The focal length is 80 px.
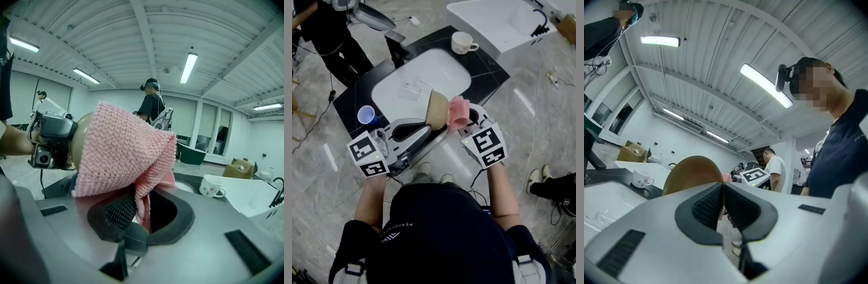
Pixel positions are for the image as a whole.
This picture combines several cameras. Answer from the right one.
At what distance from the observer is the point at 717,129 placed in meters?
3.664

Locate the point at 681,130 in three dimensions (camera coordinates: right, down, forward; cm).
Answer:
(-245.1, -66.7, 425.3)

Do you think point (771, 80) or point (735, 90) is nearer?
point (771, 80)

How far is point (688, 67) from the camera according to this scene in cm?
150.6

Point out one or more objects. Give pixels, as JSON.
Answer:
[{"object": "bowl", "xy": [690, 172]}]

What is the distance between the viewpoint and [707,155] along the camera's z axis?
4.475 m

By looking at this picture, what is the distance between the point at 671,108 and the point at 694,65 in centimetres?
240.3

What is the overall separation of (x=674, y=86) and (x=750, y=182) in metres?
3.290

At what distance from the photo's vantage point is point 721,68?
4.709ft

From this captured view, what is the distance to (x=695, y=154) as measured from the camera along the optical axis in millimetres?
4265

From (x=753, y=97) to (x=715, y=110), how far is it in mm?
1377

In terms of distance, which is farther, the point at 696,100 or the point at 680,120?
the point at 680,120

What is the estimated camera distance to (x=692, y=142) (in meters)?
4.331

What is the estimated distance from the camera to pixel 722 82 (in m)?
1.744

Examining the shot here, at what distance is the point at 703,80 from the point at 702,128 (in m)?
2.587

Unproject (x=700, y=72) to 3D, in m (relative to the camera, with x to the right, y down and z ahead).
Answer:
(-0.586, -1.687, 1.620)

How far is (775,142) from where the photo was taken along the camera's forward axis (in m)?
2.727

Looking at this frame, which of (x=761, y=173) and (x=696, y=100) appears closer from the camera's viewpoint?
(x=761, y=173)
